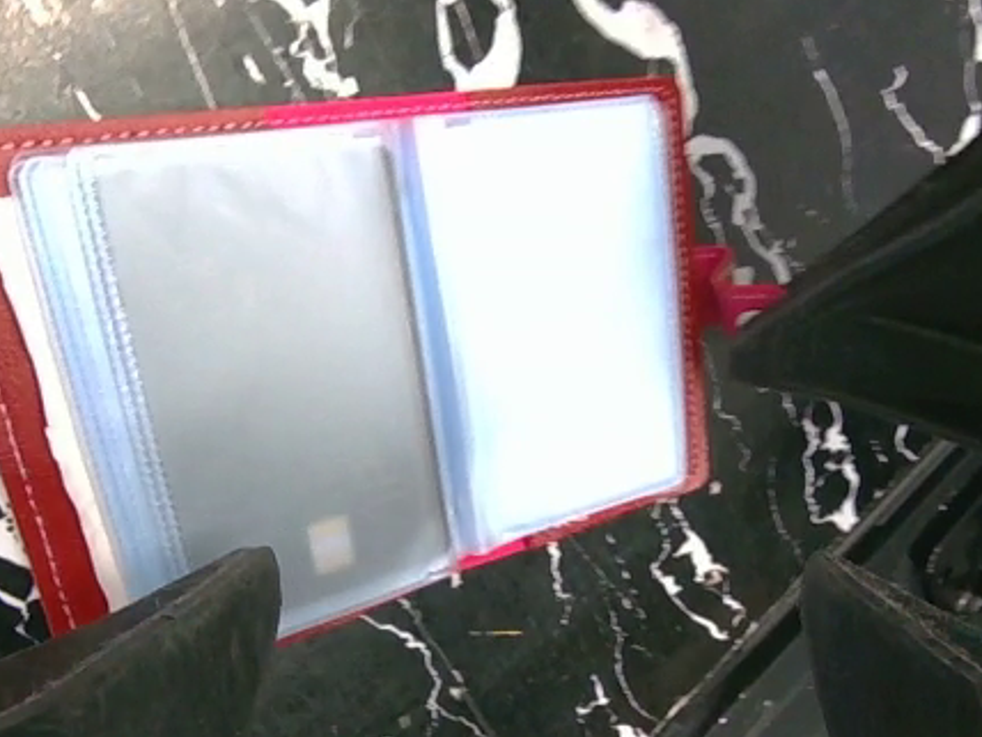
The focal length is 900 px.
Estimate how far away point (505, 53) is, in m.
0.195
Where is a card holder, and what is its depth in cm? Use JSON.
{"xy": [379, 338], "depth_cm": 18.7}
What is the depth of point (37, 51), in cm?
14.6
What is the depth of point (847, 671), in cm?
12.8
